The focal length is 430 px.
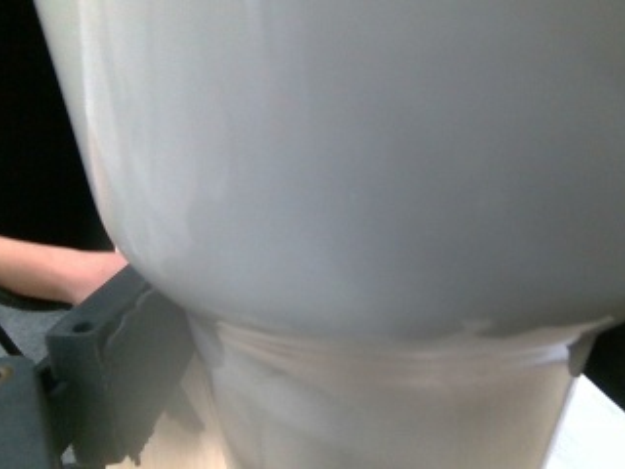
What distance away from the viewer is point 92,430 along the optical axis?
0.227 feet

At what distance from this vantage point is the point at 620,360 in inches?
2.89

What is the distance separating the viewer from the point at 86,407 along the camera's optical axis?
0.223 feet

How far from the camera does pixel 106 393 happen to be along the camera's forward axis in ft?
0.22

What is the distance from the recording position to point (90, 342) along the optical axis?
2.53 inches

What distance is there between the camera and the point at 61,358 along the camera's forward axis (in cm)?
6.6

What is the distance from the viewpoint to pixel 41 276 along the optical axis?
0.36m

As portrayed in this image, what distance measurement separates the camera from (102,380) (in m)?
0.07

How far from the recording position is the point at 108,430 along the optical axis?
0.227 ft

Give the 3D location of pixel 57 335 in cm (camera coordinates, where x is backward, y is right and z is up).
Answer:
(-6.5, -3.8, -1.5)
